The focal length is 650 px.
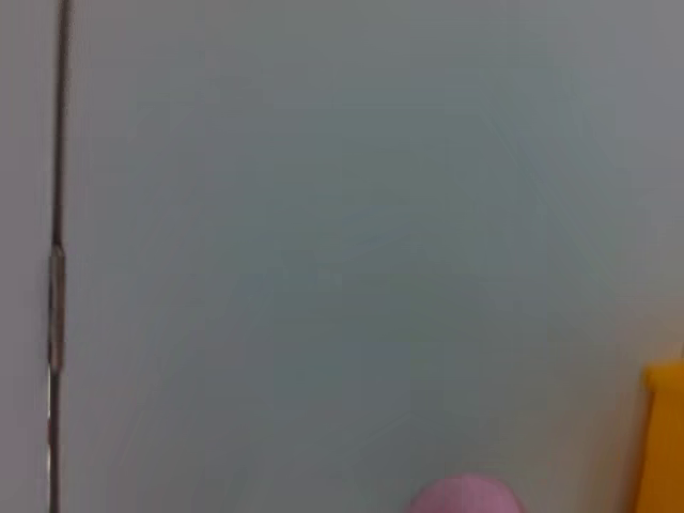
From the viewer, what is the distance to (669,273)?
0.42 metres

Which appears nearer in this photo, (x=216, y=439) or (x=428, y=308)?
(x=216, y=439)

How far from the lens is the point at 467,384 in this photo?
0.35 meters

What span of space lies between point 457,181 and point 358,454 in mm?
141

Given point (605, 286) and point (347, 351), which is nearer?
point (347, 351)

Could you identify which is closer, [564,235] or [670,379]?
[564,235]

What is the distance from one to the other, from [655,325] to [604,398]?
0.199 feet

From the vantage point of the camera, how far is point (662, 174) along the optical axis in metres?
0.40

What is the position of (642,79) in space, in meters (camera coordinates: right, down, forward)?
(0.171, -0.100, 0.365)

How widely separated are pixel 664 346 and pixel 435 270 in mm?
217

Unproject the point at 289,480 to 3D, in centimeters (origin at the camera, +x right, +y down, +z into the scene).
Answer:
(-2.1, 10.2, 30.0)

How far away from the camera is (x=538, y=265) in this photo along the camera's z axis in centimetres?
35.4

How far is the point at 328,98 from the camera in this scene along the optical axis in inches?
10.42

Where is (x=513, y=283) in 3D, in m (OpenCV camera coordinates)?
(0.095, 0.013, 0.348)

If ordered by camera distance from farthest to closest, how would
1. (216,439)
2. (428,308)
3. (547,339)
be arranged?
1. (547,339)
2. (428,308)
3. (216,439)

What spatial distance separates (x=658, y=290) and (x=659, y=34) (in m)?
0.16

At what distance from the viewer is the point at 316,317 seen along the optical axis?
29.0 centimetres

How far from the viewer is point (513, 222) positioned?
0.34 meters

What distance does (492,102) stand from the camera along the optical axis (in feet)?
1.02

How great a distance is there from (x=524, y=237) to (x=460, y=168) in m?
0.06

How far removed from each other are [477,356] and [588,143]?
129 mm

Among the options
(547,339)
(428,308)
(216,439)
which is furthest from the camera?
(547,339)

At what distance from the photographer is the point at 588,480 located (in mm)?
426
